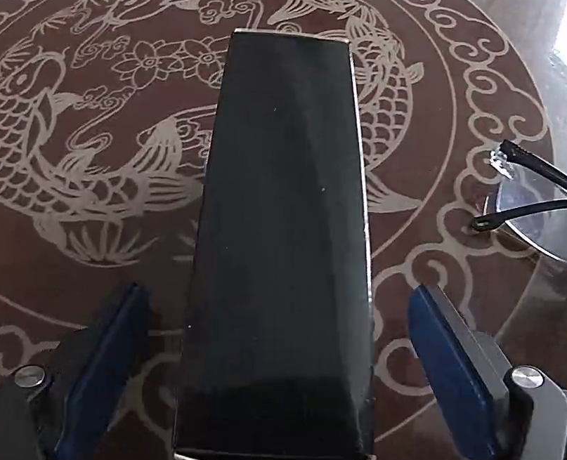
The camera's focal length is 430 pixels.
Give the depth of point (331, 231) relative to the camera. Reply in plain English.
Point (331, 231) appears at a camera distance of 92 millimeters.
what is distance of point (217, 300) to the camera
Reply in plain English.
Relative to the camera, point (217, 300) sits at a depth of 85 millimeters.
Point (225, 158): more than 44 millimeters from the lens or not?
yes
Work out which of point (264, 91) and point (448, 158) is closer to the camera. Reply in plain English.
Comparing point (264, 91) with point (448, 158), the nearer to the camera is point (264, 91).
What's the camera's distance to point (305, 404)? Reply in plain English.
In this image, the depth of point (305, 404) is roughly 79 millimeters.
If I'm looking through this camera, how far away is point (134, 303)? Reply in plain English.
The distance between the camera and point (134, 303) comes out to 109 millimeters.
I'd like to know the distance between point (448, 158) and point (305, 404). Reply in plain English.
A straight line from point (448, 158) to point (305, 404) would be 124 millimeters long.
Tell me how far it is between point (134, 303) and point (331, 231). Reply in plain English.
The estimated distance from point (331, 231) to point (134, 303) is 56 millimeters.
